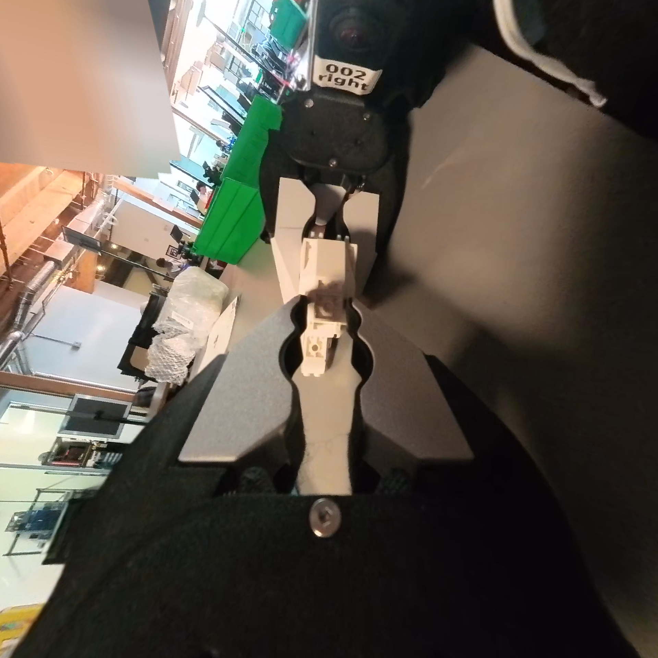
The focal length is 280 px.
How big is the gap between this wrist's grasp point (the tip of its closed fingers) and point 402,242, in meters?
0.07

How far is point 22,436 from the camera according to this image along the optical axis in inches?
183.67

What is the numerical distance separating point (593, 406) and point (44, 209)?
7.51m

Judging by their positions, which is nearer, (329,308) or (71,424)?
(329,308)

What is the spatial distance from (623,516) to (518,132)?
0.17m

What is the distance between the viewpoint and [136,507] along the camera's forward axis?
5.5 cm

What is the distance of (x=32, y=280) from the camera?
4.60 m

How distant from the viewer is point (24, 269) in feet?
15.86

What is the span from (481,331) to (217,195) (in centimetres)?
48.6

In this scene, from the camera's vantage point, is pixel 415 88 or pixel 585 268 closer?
pixel 585 268

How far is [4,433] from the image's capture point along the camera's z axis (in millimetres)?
4507

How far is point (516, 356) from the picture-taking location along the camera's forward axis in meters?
0.11

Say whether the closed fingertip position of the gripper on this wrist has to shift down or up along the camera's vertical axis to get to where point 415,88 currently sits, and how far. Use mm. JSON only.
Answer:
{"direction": "up", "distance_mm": 169}

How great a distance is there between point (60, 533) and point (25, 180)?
4768 millimetres

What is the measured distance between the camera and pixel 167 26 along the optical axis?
4.29 meters

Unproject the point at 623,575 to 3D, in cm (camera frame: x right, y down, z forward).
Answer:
(7.5, 6.3, 7.0)

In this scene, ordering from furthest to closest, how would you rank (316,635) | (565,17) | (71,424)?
(71,424) → (565,17) → (316,635)

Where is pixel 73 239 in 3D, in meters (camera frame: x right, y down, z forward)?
(-2.536, -0.887, 2.744)

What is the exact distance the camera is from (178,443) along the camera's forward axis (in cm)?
6.7

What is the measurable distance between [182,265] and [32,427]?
12.774 ft

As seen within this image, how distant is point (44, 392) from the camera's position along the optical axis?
12.850ft

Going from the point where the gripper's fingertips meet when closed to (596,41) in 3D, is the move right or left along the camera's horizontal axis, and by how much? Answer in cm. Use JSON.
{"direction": "right", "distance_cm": 8.9}

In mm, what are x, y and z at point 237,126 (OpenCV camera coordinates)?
(-1239, -2731, 3732)

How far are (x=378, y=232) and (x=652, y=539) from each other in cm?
17.7

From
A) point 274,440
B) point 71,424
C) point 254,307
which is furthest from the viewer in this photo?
point 71,424

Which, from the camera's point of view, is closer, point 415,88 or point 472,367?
point 472,367

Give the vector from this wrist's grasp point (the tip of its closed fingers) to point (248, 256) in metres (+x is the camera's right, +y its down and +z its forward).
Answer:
(-0.176, -0.143, 0.453)
